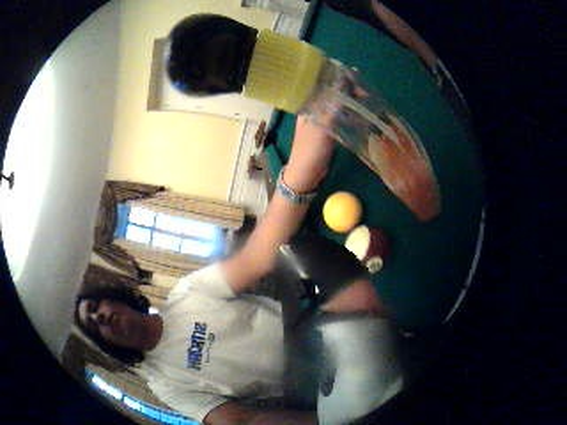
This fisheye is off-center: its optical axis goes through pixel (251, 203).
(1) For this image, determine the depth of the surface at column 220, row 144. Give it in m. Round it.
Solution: Looking through the camera, the surface at column 220, row 144 is about 2.31m away.
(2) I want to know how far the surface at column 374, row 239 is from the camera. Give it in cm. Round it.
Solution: From where the picture was taken, the surface at column 374, row 239 is about 11cm away.
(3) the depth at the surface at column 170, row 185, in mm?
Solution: From the lens, the surface at column 170, row 185 is about 2360mm away.
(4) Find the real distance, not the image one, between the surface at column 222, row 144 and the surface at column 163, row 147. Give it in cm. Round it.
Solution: The vector from the surface at column 222, row 144 to the surface at column 163, row 147 has a length of 111cm.
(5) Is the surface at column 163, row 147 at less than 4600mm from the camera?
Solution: yep
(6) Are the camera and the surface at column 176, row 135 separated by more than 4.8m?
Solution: nope
